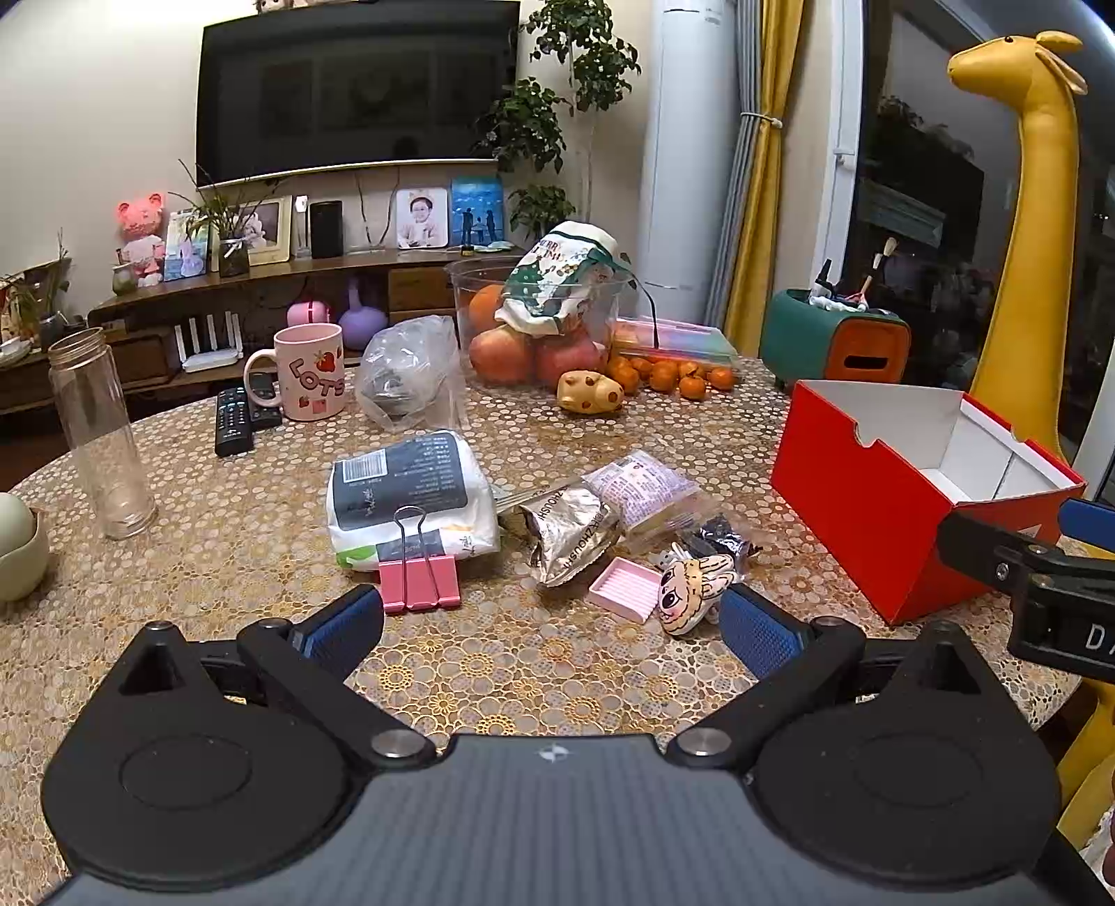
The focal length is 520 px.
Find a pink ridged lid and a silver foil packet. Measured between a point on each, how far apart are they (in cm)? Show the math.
Pink ridged lid: pixel (623, 589), depth ≈ 34.5 cm
Silver foil packet: pixel (572, 533), depth ≈ 34.7 cm
Difference in the image plane ≈ 5.2 cm
Depth difference = 34.7 − 34.5 = 0.2 cm
Total distance = √(difference in the image plane² + depth difference²) = √(5.2² + 0.2²) = 5.2 cm
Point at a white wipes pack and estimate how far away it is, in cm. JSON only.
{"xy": [408, 499], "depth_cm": 33.2}
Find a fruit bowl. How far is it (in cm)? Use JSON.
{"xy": [540, 313], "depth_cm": 58.6}
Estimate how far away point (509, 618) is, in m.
0.321
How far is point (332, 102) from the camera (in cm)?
140.3
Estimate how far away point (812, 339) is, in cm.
60.2
